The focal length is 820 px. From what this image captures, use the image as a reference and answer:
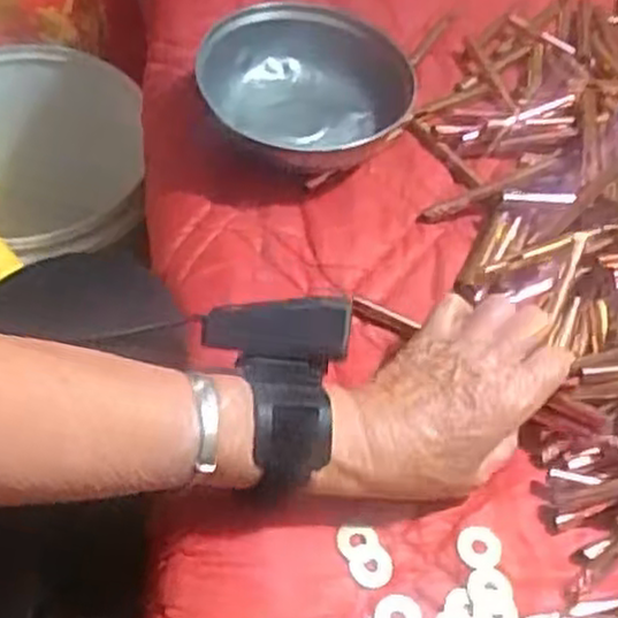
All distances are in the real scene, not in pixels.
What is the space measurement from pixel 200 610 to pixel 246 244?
0.748 ft

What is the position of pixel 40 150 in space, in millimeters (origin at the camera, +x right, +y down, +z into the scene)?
(-291, -172, 890)

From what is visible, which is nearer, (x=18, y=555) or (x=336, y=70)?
(x=336, y=70)

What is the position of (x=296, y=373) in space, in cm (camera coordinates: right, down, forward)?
(-0.6, 3.2, 40.2)

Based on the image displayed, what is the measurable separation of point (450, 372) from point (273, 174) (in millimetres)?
205

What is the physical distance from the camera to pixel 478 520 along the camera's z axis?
432mm

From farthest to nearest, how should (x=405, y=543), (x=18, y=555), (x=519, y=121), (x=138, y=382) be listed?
(x=18, y=555)
(x=519, y=121)
(x=405, y=543)
(x=138, y=382)

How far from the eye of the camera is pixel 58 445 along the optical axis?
0.348m

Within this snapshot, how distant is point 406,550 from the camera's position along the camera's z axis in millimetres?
421

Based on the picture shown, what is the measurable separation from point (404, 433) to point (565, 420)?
4.16 inches

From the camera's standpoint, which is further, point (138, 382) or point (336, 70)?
point (336, 70)

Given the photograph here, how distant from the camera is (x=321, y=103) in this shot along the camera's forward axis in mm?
594

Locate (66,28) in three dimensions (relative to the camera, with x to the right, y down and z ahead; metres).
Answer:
(-0.264, -0.305, 0.892)

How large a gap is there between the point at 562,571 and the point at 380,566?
9.3 cm

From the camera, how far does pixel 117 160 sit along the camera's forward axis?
2.900ft

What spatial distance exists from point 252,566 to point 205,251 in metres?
0.202

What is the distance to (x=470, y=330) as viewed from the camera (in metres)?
0.437

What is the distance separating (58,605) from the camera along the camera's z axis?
68.6 centimetres

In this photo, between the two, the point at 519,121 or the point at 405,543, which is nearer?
the point at 405,543

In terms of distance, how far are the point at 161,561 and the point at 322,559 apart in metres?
0.079

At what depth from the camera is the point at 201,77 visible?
0.528 m

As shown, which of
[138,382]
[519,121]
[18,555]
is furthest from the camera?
[18,555]

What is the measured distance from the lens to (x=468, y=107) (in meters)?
0.614
